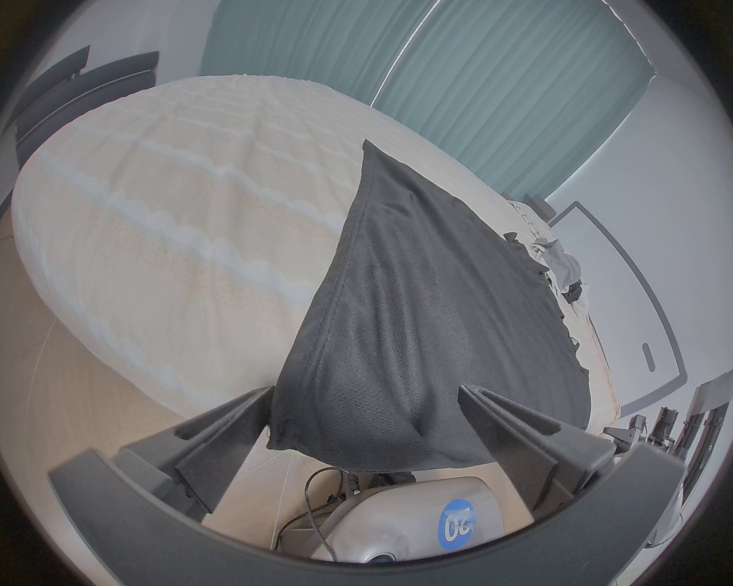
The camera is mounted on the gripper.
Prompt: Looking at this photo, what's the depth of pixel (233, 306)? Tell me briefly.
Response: The range from the camera to pixel (233, 306) is 0.090 metres.

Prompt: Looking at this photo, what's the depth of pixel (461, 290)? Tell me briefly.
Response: The range from the camera to pixel (461, 290) is 0.190 metres.

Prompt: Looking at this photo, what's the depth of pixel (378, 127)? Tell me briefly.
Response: The range from the camera to pixel (378, 127) is 0.500 metres.

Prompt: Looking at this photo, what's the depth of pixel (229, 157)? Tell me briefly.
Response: The range from the camera to pixel (229, 157) is 0.140 metres.

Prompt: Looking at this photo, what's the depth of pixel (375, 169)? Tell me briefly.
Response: The range from the camera to pixel (375, 169) is 0.250 metres.

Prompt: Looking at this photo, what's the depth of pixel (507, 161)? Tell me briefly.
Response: The range from the camera to pixel (507, 161) is 1.240 metres.

